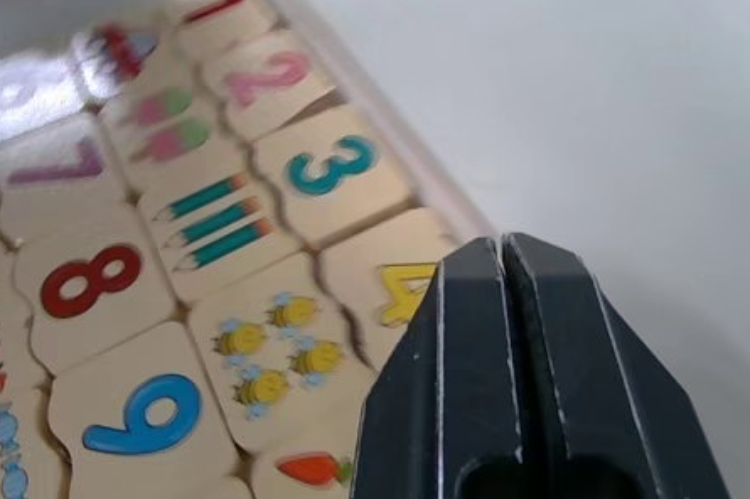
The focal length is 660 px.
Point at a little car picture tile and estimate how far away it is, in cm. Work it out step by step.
Location: (272, 334)
Opposite edges: (213, 384), (343, 320)
Apparent size = √((343 - 213)² + (384 - 320)²) = 145 px
Physical size ≈ 2.7 cm
Distance from the camera = focal length · physical size / apparent size = 660 · 2.7 / 145 = 12.3 cm
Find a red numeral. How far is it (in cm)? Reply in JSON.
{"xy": [61, 305], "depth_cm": 13.4}
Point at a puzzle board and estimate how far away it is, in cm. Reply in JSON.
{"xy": [174, 230], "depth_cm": 14.4}
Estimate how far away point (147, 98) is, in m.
0.171
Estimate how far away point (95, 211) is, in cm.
14.9
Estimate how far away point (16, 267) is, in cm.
14.1
